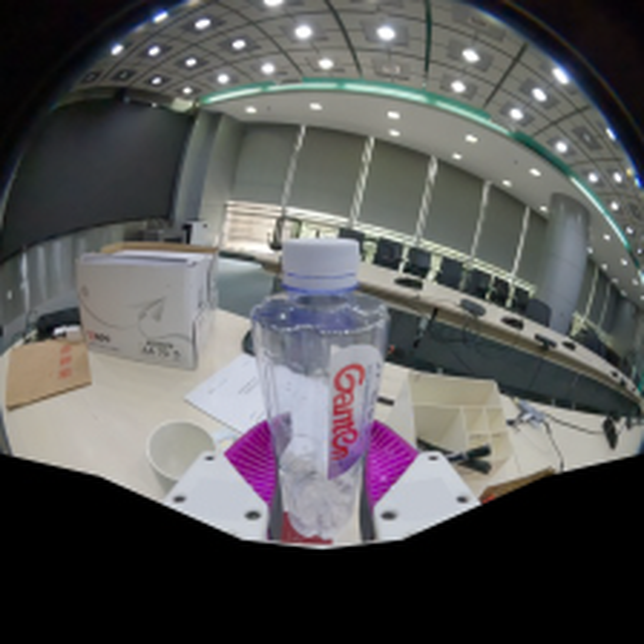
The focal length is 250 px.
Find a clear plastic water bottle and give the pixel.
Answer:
[317, 389]

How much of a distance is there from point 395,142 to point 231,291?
417.2 cm

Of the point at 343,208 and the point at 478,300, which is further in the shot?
the point at 343,208

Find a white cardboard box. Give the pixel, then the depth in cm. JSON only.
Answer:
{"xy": [150, 300], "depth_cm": 38.1}

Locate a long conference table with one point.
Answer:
[490, 340]

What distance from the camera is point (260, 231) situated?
193.89 inches

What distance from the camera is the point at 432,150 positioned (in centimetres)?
364.5

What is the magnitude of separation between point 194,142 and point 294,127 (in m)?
2.101

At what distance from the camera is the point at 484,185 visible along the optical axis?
4027 millimetres

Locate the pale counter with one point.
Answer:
(102, 418)

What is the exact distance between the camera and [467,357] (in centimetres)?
238.3

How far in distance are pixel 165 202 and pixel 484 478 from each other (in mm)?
4882

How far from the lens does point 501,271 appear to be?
4.690 m

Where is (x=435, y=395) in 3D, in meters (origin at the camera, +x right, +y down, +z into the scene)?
(0.212, 0.141, 0.428)

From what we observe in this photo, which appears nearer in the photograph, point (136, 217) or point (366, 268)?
point (366, 268)

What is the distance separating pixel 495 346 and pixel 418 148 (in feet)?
12.908

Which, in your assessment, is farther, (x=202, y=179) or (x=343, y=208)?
(x=343, y=208)

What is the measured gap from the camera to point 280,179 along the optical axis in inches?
175.69

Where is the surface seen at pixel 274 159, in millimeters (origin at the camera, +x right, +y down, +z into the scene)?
(-1001, -3289, 4293)

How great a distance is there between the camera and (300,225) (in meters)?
4.603

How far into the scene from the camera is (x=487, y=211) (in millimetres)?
4245
